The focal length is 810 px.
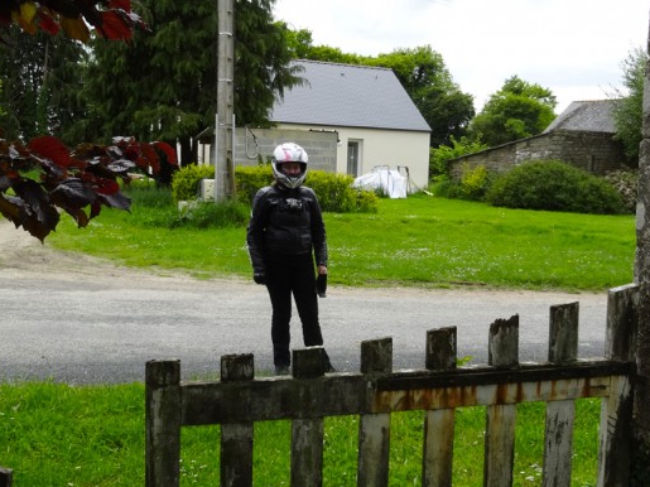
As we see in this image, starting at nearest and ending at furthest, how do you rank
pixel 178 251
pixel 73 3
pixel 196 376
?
pixel 73 3
pixel 196 376
pixel 178 251

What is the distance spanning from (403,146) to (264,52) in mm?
18622

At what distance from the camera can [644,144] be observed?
323 centimetres

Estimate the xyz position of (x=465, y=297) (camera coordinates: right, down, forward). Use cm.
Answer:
(191, 73, 1104)

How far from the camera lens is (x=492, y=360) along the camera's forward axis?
9.70ft

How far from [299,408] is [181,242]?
1276 cm

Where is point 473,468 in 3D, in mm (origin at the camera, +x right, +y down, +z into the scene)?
(840, 1270, 4574)

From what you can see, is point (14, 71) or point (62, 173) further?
point (14, 71)

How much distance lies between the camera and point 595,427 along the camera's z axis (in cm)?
536

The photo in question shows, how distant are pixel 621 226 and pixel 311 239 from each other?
59.7 feet

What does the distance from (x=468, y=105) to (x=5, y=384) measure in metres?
63.4

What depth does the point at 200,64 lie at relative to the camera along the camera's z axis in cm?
2440

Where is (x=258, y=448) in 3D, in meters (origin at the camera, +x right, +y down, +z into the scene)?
(-0.39, 1.19, 4.73)

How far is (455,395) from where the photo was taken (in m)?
2.88

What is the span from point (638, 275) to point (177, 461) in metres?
1.96

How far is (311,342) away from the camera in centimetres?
643

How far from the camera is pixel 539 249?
16251 millimetres

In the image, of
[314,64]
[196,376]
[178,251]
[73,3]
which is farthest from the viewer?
[314,64]

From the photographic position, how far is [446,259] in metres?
14.3

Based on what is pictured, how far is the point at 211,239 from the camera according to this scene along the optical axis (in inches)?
613

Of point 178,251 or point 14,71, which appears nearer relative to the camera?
point 178,251

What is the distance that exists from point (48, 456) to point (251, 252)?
2296 millimetres

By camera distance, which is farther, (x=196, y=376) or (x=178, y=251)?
(x=178, y=251)
